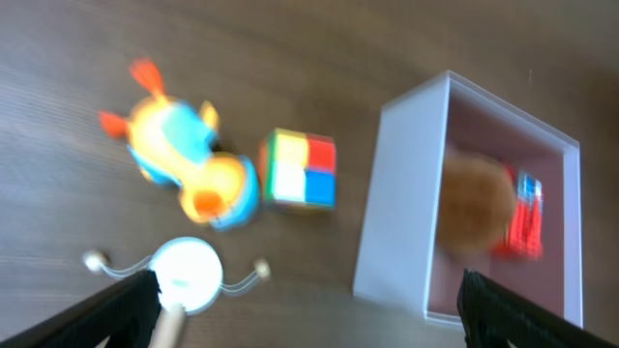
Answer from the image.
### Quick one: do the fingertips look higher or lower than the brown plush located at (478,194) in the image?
lower

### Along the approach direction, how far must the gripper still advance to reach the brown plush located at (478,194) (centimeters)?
16.7 centimeters

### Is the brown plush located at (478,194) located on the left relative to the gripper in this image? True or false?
false

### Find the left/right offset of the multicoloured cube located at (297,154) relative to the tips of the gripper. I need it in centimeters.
left by 0.9 centimeters

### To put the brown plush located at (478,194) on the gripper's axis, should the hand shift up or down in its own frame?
down

